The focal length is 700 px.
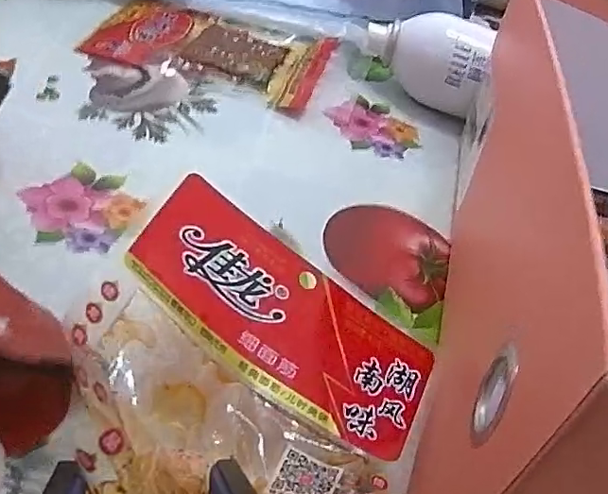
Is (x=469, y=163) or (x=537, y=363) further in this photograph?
(x=469, y=163)

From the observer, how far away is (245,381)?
0.171 meters

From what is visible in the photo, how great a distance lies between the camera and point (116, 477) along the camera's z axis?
0.427 feet

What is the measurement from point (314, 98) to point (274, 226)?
0.119 metres

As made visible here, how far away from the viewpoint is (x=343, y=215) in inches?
12.84

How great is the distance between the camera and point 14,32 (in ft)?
1.269

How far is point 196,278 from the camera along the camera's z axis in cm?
18.0

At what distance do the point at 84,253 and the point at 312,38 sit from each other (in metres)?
0.248

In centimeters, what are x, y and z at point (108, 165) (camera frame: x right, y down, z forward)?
(-8.8, -3.8, 31.1)

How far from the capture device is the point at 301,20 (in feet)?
1.465

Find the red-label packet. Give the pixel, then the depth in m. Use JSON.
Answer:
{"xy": [228, 388], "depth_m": 0.165}

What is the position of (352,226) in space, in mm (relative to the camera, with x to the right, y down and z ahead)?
(22, -10, 323)

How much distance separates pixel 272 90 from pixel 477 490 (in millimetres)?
287

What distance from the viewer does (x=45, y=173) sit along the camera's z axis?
29.7 cm

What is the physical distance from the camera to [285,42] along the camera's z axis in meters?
0.437

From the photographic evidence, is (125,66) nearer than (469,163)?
No

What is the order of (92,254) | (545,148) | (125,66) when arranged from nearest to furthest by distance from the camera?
(545,148), (92,254), (125,66)

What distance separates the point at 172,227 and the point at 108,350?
43 mm
